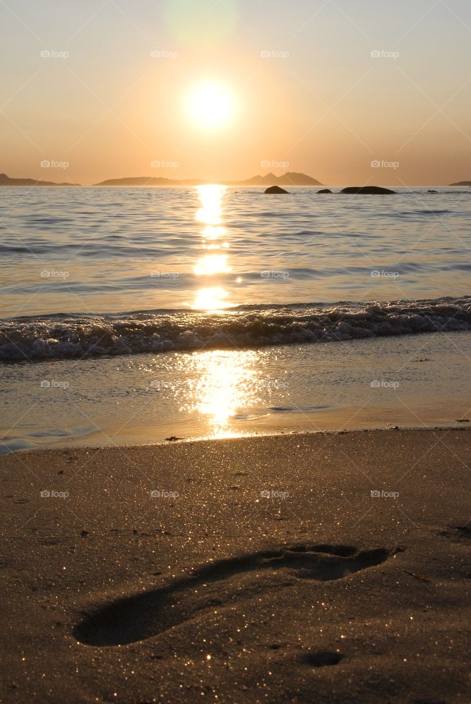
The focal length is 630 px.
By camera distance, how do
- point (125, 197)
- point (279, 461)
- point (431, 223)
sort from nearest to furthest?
point (279, 461)
point (431, 223)
point (125, 197)

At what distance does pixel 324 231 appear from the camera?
90.5 ft

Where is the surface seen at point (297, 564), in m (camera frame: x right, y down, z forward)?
(0.30, 1.02, 3.03)

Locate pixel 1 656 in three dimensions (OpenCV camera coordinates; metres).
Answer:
(-0.89, 1.15, 2.39)

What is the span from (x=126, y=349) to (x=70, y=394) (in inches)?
97.8

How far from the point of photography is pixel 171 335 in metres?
9.61

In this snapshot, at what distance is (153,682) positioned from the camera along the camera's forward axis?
2.25 metres

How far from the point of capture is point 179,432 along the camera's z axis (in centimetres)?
534

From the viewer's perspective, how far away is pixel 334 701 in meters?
2.15

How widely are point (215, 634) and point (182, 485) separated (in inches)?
63.9

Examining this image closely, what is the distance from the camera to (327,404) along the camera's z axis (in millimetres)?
6098

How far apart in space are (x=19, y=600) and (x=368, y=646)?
4.87 feet

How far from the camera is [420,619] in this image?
2.59 m

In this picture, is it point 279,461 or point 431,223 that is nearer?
point 279,461

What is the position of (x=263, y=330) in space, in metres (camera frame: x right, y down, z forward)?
(0.45, -0.34, 9.99)

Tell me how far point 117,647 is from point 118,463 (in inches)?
83.2

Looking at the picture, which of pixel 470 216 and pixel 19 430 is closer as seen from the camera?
pixel 19 430

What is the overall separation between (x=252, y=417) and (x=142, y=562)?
280cm

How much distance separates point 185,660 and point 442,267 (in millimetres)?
16374

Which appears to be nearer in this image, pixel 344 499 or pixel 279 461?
pixel 344 499

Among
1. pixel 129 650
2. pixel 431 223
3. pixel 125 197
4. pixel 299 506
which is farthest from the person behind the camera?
pixel 125 197

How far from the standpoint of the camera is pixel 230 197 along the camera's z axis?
221ft

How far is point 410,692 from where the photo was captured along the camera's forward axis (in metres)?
2.19
